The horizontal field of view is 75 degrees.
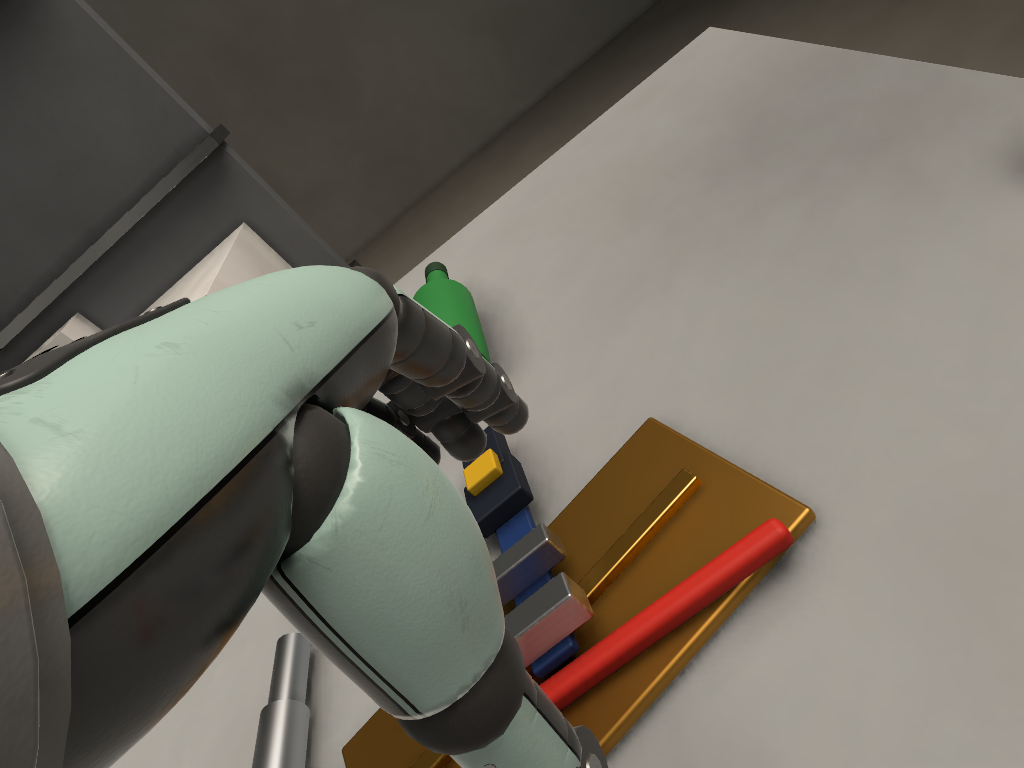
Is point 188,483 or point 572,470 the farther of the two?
point 572,470

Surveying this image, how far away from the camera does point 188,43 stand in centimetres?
389.2

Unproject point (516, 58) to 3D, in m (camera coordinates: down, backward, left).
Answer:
(-2.057, -4.231, -0.028)

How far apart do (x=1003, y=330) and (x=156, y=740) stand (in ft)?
2.331

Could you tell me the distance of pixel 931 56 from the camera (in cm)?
203.5

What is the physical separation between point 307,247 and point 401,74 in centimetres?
175.7

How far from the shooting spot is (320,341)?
9.9 cm

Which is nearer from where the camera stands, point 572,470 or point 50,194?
point 572,470

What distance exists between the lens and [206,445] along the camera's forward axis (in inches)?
2.76

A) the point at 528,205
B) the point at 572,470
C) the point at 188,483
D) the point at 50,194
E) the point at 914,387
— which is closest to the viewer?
the point at 188,483

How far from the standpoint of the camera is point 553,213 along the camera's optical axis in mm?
813

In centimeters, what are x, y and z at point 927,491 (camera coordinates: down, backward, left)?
(5.1, -32.0, -19.8)

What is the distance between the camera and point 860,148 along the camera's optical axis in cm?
52.4

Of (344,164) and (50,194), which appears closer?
(50,194)

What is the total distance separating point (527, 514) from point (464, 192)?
12.625 feet

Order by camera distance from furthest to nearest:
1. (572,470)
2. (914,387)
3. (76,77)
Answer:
1. (76,77)
2. (572,470)
3. (914,387)

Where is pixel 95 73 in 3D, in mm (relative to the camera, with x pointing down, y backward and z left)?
(-1178, -2540, 1580)

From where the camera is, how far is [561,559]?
1.309 feet

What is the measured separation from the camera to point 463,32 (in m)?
4.105

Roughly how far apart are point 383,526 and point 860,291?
42.3cm

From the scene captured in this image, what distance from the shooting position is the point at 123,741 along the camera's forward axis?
6.3 centimetres

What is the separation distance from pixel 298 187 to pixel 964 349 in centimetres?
455.8

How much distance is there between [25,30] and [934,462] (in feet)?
10.427
